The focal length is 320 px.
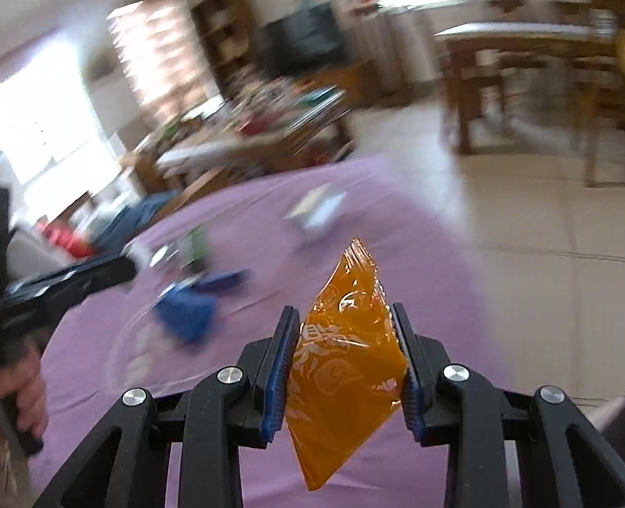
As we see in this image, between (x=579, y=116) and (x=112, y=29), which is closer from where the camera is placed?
(x=579, y=116)

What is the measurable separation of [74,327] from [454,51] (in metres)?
1.957

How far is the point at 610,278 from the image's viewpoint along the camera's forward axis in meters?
0.809

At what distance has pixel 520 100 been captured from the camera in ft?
7.122

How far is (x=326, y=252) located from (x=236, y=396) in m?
0.252

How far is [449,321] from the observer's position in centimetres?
21.2

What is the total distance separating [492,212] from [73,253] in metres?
1.738

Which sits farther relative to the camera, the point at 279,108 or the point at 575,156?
the point at 279,108

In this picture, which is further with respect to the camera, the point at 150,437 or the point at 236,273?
the point at 236,273

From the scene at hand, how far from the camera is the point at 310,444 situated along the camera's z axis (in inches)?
3.75

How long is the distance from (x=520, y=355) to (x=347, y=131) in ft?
6.415

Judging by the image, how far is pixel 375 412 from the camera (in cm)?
9.4

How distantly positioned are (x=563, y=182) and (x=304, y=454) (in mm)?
1793

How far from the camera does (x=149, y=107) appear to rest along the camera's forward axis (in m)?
3.275

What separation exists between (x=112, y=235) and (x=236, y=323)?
3.087ft

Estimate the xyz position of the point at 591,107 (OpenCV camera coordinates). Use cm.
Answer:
(129.6, -67.8, 97.4)

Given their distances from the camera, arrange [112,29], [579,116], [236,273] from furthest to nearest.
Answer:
[112,29], [579,116], [236,273]

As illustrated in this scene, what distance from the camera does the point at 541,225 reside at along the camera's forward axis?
1.138 metres

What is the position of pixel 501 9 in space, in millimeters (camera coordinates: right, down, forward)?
(1609, -2155, 1864)

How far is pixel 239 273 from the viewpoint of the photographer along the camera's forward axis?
0.348 meters

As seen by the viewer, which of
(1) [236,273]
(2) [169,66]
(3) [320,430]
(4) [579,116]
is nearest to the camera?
(3) [320,430]

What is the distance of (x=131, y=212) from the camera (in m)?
1.021

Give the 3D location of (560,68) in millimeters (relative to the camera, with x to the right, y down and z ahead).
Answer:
(2042, -1549, 1774)
